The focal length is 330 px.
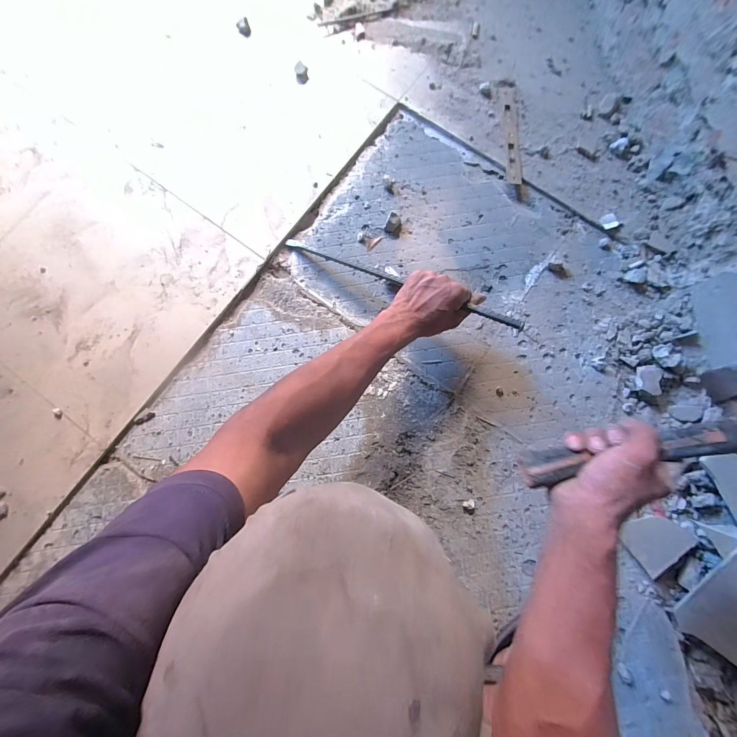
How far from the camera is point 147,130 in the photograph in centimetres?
60.2

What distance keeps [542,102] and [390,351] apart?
0.59m

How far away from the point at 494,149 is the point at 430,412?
1.594 ft

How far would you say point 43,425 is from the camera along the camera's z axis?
1.699 feet

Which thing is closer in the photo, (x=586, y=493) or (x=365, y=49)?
(x=586, y=493)

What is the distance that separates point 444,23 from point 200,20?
0.47 metres

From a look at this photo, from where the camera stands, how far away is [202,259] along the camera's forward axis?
1.868 feet

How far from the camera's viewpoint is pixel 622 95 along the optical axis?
2.013 ft

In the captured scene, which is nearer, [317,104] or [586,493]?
[586,493]

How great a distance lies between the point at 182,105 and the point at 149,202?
0.20 meters

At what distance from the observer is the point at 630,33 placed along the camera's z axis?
596 mm

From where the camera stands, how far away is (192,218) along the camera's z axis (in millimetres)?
580

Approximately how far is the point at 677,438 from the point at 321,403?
350mm

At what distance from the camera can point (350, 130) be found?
1.995 feet

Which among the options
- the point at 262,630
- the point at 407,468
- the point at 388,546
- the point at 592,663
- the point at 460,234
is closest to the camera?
the point at 262,630

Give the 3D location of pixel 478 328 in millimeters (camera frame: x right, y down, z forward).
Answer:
(184, -67, 557)

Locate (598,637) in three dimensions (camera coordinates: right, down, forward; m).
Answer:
(0.181, 0.212, 0.262)

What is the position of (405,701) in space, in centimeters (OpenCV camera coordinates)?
(1.1, 9.9, 9.9)

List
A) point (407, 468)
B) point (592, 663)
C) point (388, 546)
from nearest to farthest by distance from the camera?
1. point (388, 546)
2. point (592, 663)
3. point (407, 468)

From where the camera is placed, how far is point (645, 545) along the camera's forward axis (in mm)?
496

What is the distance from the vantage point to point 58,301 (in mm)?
552

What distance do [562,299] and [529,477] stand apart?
369mm

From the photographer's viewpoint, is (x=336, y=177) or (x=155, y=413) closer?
(x=155, y=413)
